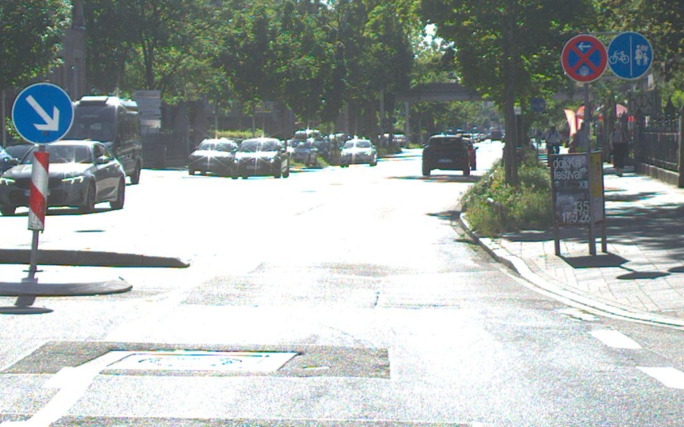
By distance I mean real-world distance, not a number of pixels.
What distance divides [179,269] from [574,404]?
1275cm

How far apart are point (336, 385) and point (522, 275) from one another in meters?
11.9

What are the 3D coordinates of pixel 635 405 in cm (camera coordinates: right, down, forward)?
(162, 105, 1208)

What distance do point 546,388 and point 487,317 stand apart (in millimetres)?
5544

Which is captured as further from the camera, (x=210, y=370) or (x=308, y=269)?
(x=308, y=269)

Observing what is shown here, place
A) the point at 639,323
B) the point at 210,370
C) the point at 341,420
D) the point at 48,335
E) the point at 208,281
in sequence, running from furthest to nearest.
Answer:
the point at 208,281 > the point at 639,323 > the point at 48,335 > the point at 210,370 > the point at 341,420

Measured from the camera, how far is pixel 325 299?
20473 millimetres

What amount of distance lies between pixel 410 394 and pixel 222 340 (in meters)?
3.44

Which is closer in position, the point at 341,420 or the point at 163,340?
the point at 341,420

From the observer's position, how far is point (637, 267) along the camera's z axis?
24770 millimetres

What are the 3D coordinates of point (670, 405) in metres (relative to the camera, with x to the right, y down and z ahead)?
(1.83, 1.06, 12.22)

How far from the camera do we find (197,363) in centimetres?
1453

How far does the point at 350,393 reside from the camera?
12.8 m

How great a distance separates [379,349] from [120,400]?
142 inches

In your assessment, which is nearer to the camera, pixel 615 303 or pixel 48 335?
pixel 48 335

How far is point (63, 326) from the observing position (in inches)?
665

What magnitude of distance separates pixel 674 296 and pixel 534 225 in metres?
13.3

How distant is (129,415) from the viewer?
1186 centimetres

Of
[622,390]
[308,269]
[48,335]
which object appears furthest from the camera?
[308,269]

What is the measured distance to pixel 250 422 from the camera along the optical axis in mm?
11539

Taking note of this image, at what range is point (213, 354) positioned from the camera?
598 inches

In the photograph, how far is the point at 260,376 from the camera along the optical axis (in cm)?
1370

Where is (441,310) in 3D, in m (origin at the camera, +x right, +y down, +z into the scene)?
(0.89, 0.86, 19.59)
